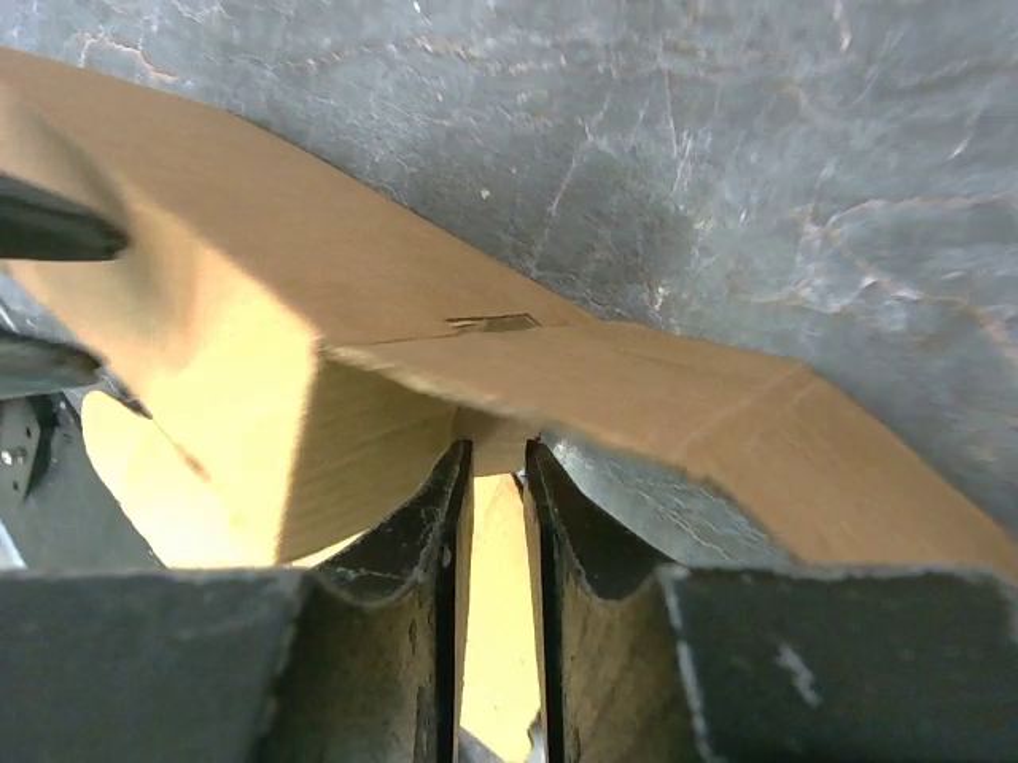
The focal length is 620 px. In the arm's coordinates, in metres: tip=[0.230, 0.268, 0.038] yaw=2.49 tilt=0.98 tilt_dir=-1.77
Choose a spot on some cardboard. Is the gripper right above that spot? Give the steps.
Cardboard: at (309, 337)
Going straight down, the gripper lands at: (496, 458)
Offset right in the picture ≈ 0.009 m, after correcting for the viewing angle (in raw pixels, the point is left of the landing spot)
Offset up in the picture ≈ 0.027 m
Picture right, in the arm's axes = (cos(yaw), sin(yaw)) = (cos(2.49), sin(2.49)) = (-0.795, 0.606)
Picture up, in the arm's axes = (-sin(yaw), cos(yaw)) = (-0.606, -0.795)
Move = offset right * picture right + offset up * picture up = 0.009 * (-0.795, 0.606) + 0.027 * (-0.606, -0.795) = (-0.024, -0.016) m
Goal = tip + move = (0.230, 0.268) + (-0.024, -0.016) = (0.206, 0.252) m
Length of the move = sqrt((-0.024)^2 + (-0.016)^2) = 0.029 m
Lined up (within 0.02 m)? 0.029 >= 0.02, so no
